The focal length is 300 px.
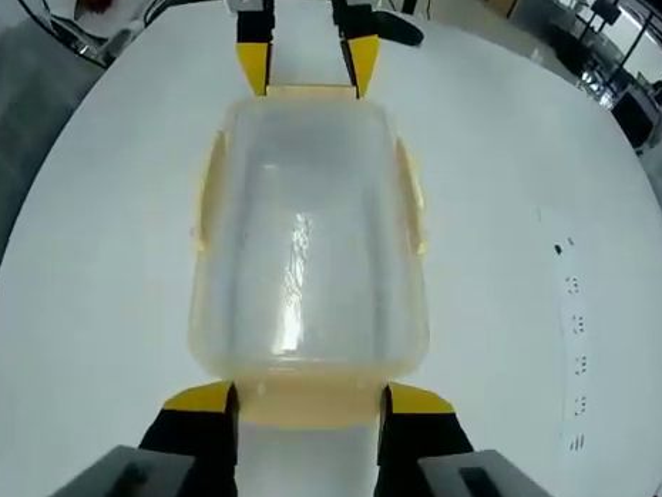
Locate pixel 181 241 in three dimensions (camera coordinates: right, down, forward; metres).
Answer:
(-0.113, -0.005, 0.208)

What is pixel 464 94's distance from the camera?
0.333 meters

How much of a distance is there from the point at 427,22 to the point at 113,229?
61.4 cm

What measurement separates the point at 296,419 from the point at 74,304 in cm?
20.5

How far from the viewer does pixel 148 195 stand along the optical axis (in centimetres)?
22.0

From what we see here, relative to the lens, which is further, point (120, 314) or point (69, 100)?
point (69, 100)

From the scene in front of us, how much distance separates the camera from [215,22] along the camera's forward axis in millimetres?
362

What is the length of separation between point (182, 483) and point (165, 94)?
0.361 metres

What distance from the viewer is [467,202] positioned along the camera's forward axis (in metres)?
0.255

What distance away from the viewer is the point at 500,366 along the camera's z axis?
0.197 m

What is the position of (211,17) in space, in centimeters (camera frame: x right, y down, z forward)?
(-19.5, -39.5, 37.1)

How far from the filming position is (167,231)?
21.0cm

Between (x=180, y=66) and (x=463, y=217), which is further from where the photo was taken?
(x=180, y=66)

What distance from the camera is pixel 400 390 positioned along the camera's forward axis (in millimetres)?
99

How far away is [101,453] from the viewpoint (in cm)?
13.2

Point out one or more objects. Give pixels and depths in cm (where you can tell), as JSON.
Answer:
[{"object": "round white table", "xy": [88, 274], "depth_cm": 18.5}, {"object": "clear plastic food container", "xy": [305, 245]}]

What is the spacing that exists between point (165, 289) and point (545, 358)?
31.6cm

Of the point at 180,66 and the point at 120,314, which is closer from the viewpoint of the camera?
the point at 120,314
